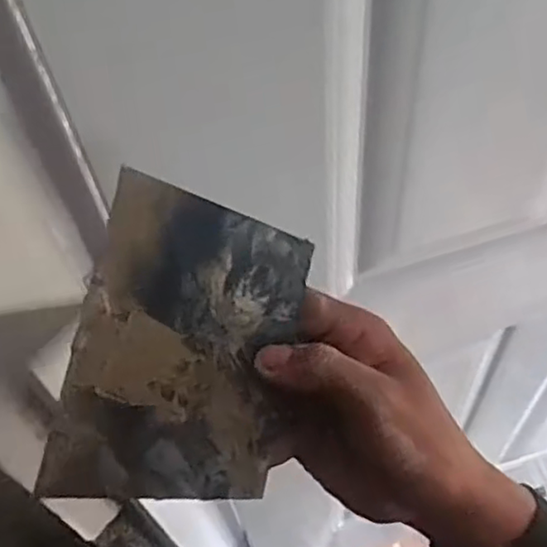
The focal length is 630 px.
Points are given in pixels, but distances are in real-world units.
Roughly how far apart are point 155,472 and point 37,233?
6.19 inches

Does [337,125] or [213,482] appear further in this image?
[337,125]

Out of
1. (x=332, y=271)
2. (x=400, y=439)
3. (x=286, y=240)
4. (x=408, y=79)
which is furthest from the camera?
(x=332, y=271)

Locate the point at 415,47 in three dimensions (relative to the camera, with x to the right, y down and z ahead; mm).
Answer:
(79, -125, 339)

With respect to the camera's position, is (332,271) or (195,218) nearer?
(195,218)

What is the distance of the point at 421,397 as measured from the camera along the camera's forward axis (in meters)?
0.298

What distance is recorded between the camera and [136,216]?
299 mm

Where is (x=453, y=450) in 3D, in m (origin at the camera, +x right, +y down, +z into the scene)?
(0.084, 0.082, 0.297)

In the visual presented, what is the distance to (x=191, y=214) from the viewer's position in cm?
30.5

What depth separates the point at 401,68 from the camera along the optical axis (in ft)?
1.151

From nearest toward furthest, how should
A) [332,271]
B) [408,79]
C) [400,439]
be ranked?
[400,439]
[408,79]
[332,271]

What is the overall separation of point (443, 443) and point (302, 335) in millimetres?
82

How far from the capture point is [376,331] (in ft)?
1.021

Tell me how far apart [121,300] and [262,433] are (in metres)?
0.092

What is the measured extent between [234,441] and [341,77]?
0.199m

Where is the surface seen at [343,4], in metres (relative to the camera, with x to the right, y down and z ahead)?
(0.035, -0.135, 0.308)

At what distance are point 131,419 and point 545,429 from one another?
1.600 metres

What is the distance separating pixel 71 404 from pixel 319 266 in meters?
0.235

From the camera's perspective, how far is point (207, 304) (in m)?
0.303

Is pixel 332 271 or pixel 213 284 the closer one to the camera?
pixel 213 284

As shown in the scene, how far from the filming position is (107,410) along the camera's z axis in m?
0.289

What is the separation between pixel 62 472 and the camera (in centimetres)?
28.3

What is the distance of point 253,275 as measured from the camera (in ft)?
1.012
